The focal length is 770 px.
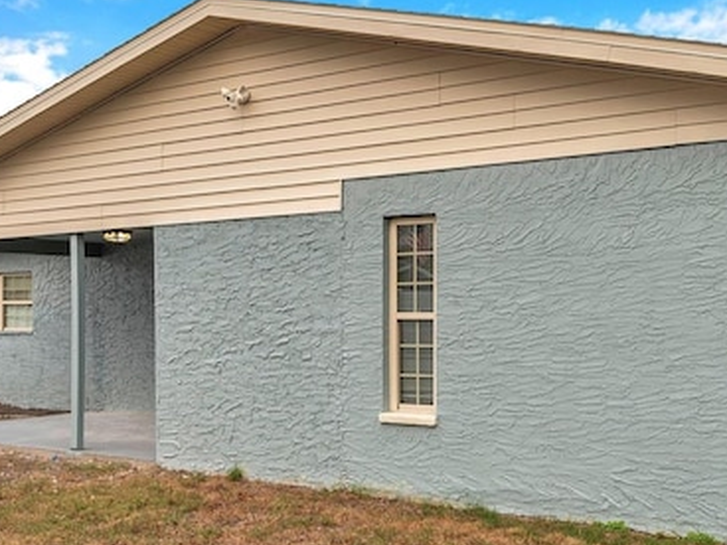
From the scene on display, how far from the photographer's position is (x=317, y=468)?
7.66 m

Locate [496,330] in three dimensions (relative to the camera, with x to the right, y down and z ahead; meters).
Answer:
(1.16, 0.51, 6.57)

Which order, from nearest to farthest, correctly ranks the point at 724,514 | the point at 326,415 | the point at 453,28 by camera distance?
the point at 724,514, the point at 453,28, the point at 326,415

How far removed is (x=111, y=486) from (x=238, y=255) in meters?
2.71

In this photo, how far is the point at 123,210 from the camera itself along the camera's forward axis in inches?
369

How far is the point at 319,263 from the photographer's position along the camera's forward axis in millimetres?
7775

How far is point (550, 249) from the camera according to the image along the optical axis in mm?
6339

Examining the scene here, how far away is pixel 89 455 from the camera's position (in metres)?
9.63

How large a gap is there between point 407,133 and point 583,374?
9.05 ft

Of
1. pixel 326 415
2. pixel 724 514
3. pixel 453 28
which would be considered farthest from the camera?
pixel 326 415

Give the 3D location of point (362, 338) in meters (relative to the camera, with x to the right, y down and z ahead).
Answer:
(0.00, 0.64, 7.39)

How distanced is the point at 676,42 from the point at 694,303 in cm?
192

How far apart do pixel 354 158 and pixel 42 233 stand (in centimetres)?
478

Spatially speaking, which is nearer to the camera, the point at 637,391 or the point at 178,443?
the point at 637,391

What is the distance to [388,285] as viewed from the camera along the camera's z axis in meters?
7.38

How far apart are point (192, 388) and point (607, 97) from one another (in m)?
5.36

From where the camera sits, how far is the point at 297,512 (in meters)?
6.73

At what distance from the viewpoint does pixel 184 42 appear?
27.8 feet

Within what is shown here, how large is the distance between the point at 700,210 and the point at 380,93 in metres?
3.17

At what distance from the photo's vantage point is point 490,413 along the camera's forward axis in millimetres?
6540

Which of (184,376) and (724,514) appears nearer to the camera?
(724,514)

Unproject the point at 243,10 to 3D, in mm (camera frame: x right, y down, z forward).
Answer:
(-1136, -2531, 7811)
